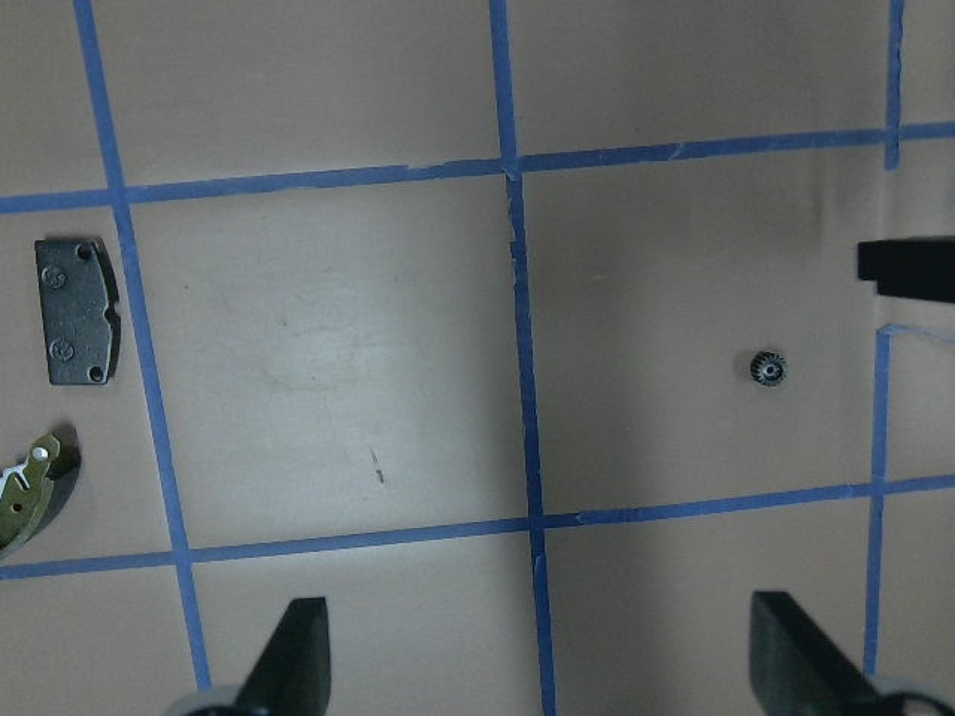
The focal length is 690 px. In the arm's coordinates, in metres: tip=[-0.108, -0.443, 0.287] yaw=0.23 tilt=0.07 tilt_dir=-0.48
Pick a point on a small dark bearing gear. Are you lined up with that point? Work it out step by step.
Small dark bearing gear: pixel (767, 366)
Going straight down, the gripper lands at: (477, 375)
Error right in the picture ≈ 0.192 m
Error up in the picture ≈ 0.001 m
Picture right, in the arm's axes = (cos(yaw), sin(yaw)) = (cos(0.23), sin(0.23)) = (0.974, 0.228)
Picture up, in the arm's axes = (-sin(yaw), cos(yaw)) = (-0.228, 0.974)
Move = error right × picture right + error up × picture up = 0.192 × (0.974, 0.228) + 0.001 × (-0.228, 0.974) = (0.187, 0.045) m
New position = tip + move = (-0.108, -0.443) + (0.187, 0.045) = (0.079, -0.398) m
Distance to move = √(0.187² + 0.045²) = 0.192 m
Lined up (within 0.02 m)? 0.192 ≥ 0.02, so no
